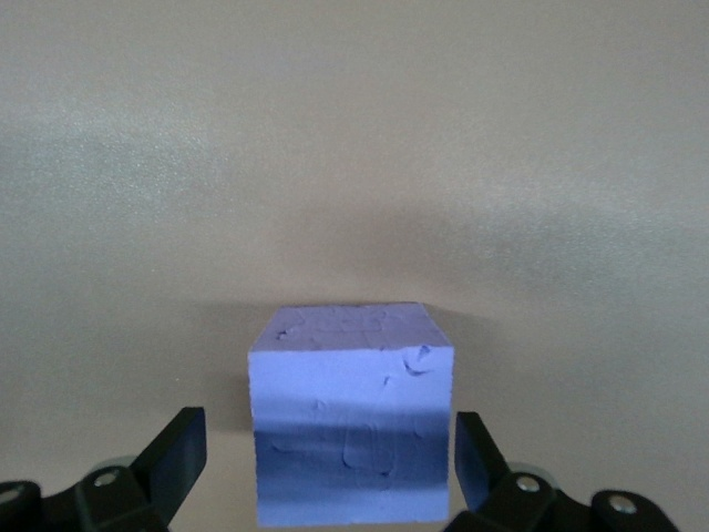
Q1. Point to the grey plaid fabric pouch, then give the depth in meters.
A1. I can't spot any grey plaid fabric pouch.

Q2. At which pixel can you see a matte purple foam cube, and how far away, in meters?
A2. x=352, y=427, 0.133 m

